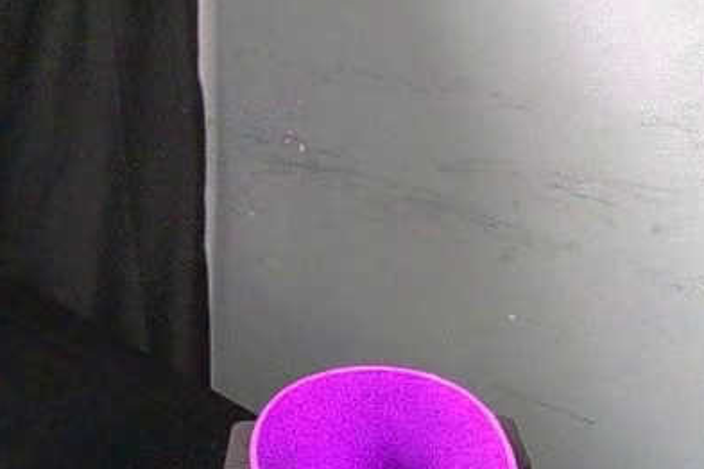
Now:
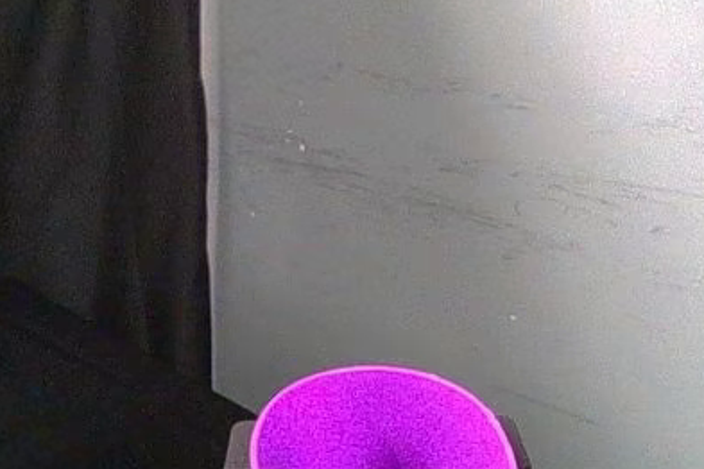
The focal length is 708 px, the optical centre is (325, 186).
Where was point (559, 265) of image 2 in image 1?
[559, 265]
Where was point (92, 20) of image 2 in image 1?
[91, 20]
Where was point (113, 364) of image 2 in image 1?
[112, 364]
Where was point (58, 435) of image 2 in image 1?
[57, 436]
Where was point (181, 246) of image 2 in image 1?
[180, 246]
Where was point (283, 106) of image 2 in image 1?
[283, 106]
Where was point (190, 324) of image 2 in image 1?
[189, 325]
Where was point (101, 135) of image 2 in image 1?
[100, 135]
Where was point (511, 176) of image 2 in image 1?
[510, 176]
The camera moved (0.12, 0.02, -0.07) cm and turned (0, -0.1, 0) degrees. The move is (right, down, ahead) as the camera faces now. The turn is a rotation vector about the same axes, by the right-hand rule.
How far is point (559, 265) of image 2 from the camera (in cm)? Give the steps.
Same point in image 1: (559, 265)
Lens distortion: small
Without the rotation = (559, 265) rotated by (0, 0.1, 0) degrees = (560, 265)
Shift in x = 560 - 559 = 1 px, too small to triangulate
Depth by eye: about 74.4 cm
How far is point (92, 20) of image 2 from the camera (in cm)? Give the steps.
Same point in image 1: (91, 20)
Lens distortion: small
Without the rotation = (91, 20) rotated by (0, 0.1, 0) degrees = (92, 20)
Shift in x = 92 - 92 = 0 px, too small to triangulate
Depth by eye: about 92.0 cm
